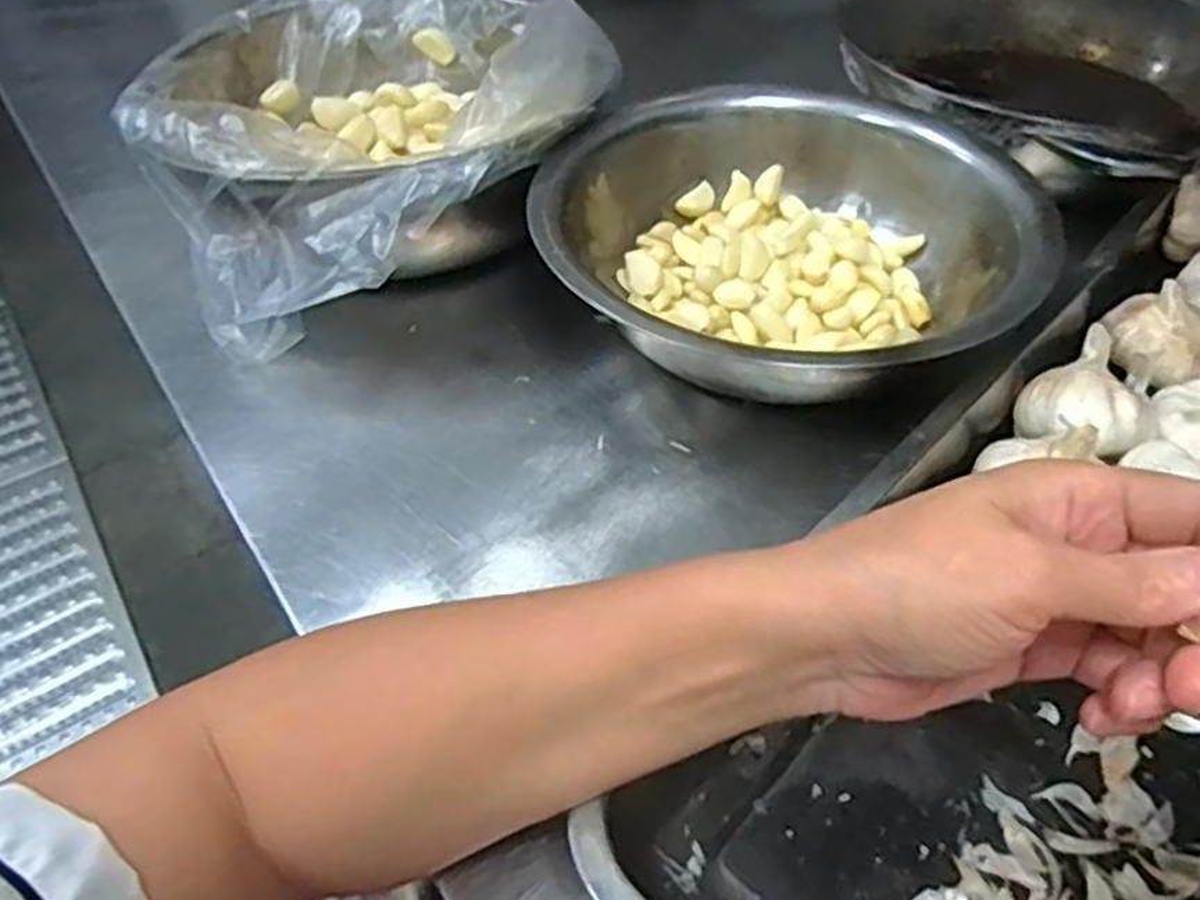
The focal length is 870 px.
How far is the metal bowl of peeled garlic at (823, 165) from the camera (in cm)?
50.4
